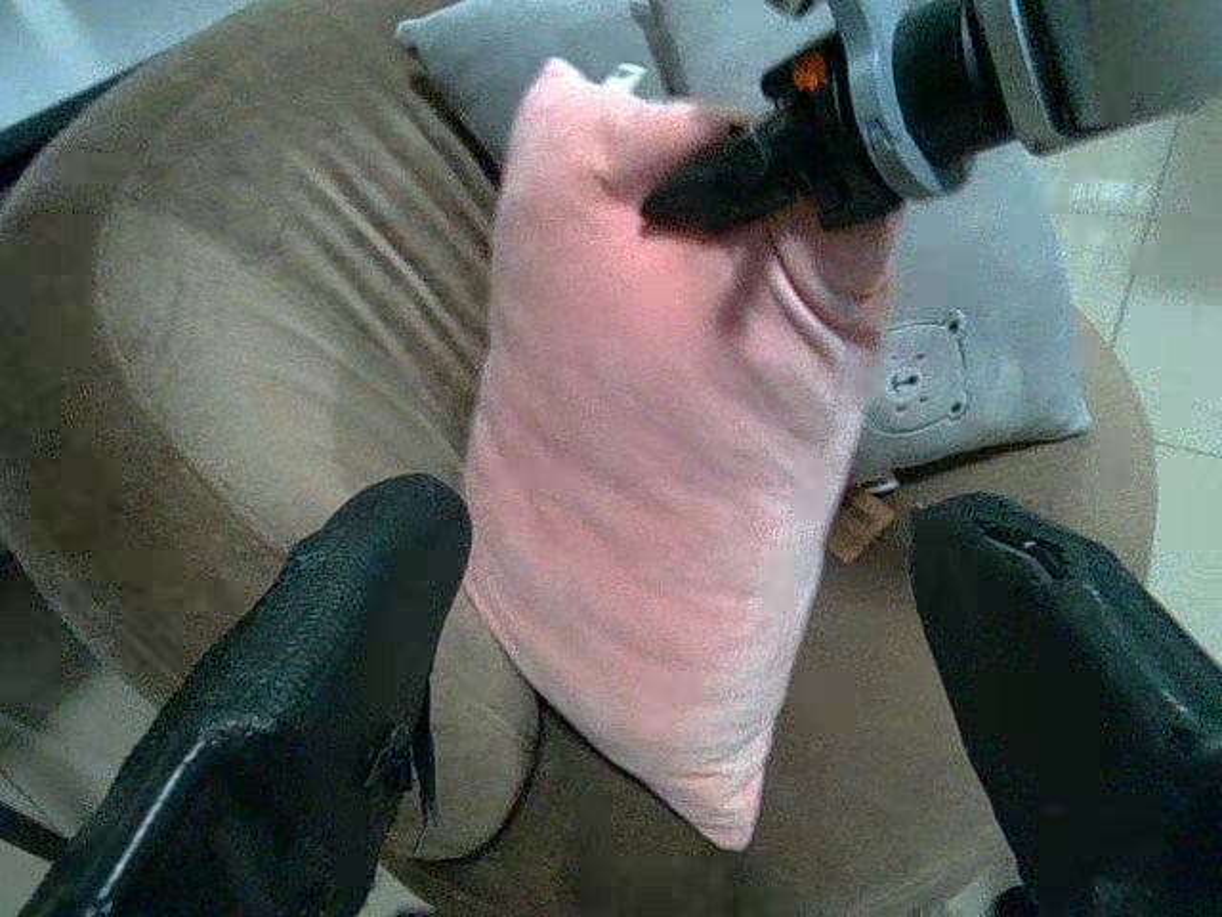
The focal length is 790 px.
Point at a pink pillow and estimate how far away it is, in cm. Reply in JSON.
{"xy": [676, 381], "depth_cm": 36.0}
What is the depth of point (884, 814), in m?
0.47
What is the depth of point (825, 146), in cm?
25.5
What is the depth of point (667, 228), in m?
0.34
